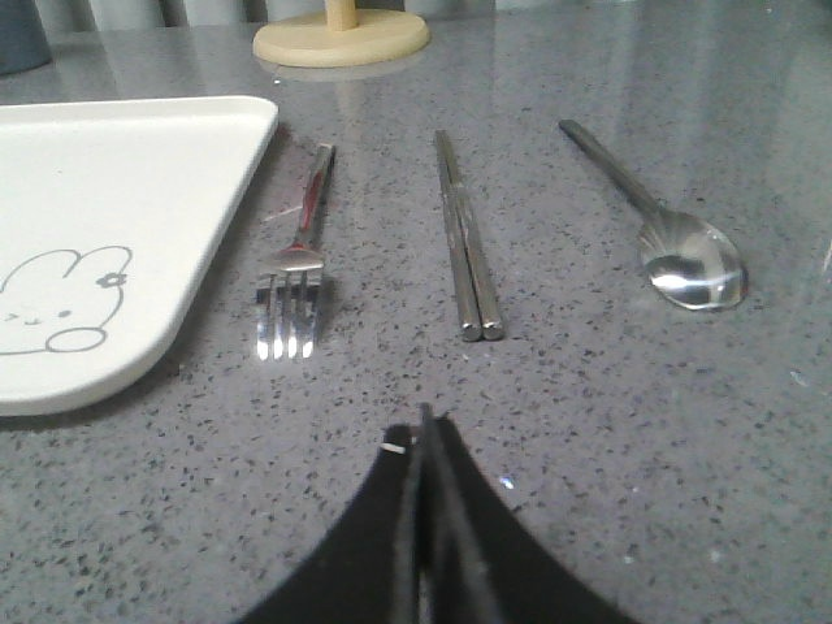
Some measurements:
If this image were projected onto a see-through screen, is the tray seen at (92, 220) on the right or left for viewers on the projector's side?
Left
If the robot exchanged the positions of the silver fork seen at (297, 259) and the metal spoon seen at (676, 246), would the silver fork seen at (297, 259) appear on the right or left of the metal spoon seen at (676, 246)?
Right
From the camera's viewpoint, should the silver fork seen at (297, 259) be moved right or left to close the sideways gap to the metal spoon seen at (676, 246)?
Right
